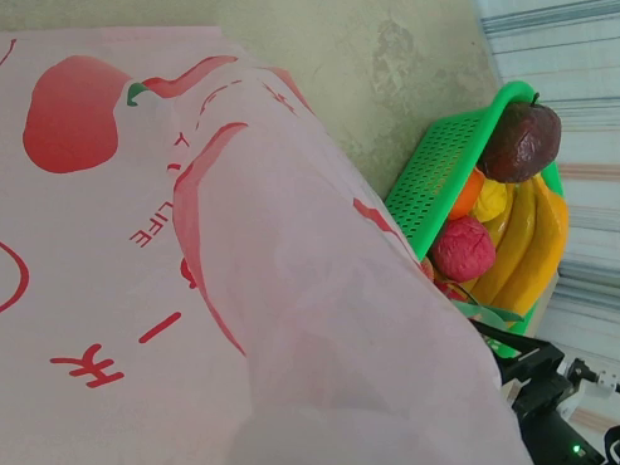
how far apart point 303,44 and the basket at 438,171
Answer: 17.0 cm.
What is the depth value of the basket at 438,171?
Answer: 46.6 cm.
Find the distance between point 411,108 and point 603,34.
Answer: 25.1 cm.
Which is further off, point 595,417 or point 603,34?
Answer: Point 595,417.
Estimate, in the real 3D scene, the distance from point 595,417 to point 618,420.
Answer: 3.4 cm.
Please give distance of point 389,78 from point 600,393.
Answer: 36.2 cm.
